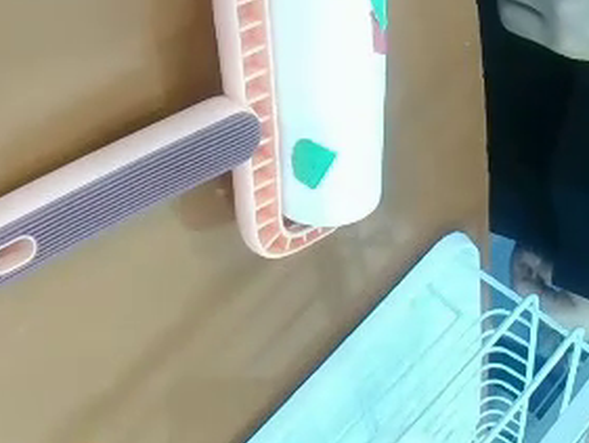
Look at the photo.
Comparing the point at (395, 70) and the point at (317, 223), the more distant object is the point at (395, 70).
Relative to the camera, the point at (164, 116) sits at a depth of 27 cm.
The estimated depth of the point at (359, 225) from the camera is 40 cm.
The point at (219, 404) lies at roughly 38 cm from the camera.
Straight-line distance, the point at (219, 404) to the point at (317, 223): 13 cm.
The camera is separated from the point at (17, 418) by 28 cm.
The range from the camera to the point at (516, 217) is 55 cm.
